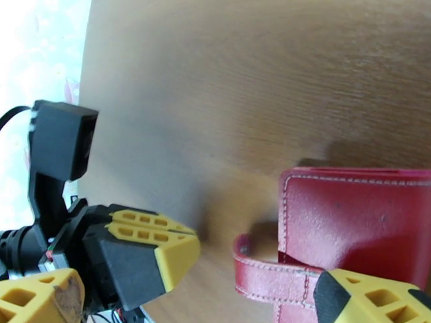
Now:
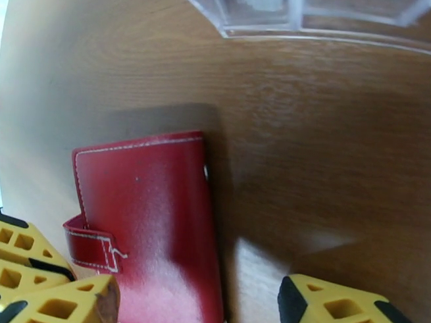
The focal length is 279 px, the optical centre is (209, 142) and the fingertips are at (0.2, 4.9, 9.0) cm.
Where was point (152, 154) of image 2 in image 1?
[406, 194]
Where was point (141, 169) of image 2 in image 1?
[389, 208]
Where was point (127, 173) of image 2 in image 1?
[369, 211]
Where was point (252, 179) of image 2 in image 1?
out of view
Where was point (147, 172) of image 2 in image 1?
[396, 213]
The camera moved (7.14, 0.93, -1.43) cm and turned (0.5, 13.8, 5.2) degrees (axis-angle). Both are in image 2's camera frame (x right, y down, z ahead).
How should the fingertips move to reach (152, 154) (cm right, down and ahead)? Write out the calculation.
Same point in image 1: (406, 194)
Lens distortion: too large to triangulate
Depth ≈ 10.0 cm
Right of the camera = (x − centre x) × depth / focal length = (152 − 209) × 10.0 / 279 = -2.0 cm
Down from the camera = (y − centre y) × depth / focal length = (154 − 142) × 10.0 / 279 = 0.4 cm
Offset = (right, down, depth) − fingertips = (-2.0, 0.4, 10.0) − (0.2, 4.9, 9.0) = (-2.2, -4.5, 1.0) cm
Between the fingers? no
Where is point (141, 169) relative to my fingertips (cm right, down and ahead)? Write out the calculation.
Same point in image 1: (389, 208)
Lens distortion: too large to triangulate
Depth ≈ 10.4 cm
Right of the camera = (x − centre x) × depth / focal length = (141 − 209) × 10.4 / 279 = -2.5 cm
Down from the camera = (y − centre y) × depth / focal length = (169 − 142) × 10.4 / 279 = 1.0 cm
Offset = (right, down, depth) − fingertips = (-2.5, 1.0, 10.4) − (0.2, 4.9, 9.0) = (-2.7, -3.9, 1.4) cm
Between the fingers? no
